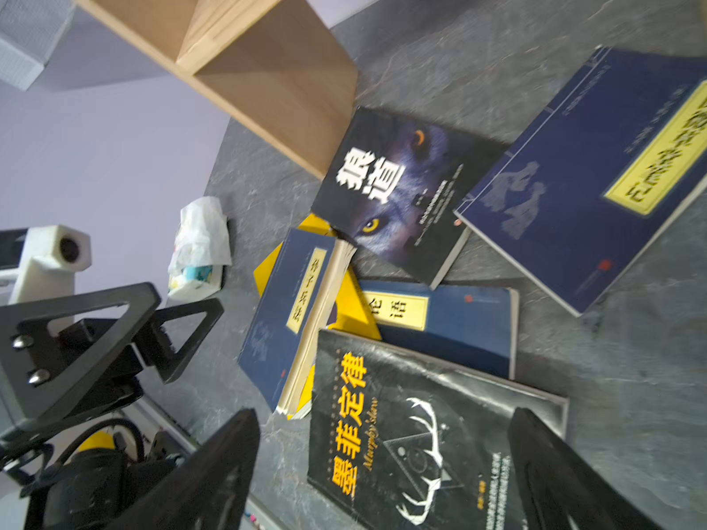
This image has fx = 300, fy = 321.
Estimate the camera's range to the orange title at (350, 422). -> Around 11.0 inches.
